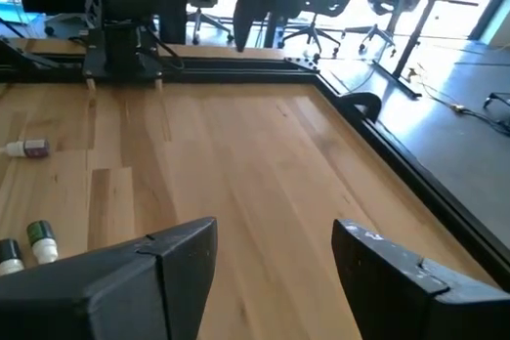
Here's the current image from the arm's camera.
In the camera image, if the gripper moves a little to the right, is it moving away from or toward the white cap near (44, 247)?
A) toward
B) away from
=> B
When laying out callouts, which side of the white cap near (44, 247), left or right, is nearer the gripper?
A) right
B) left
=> A
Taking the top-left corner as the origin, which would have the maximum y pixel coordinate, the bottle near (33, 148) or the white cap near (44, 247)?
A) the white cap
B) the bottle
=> A
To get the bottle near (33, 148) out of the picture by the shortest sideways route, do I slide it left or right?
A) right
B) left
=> B
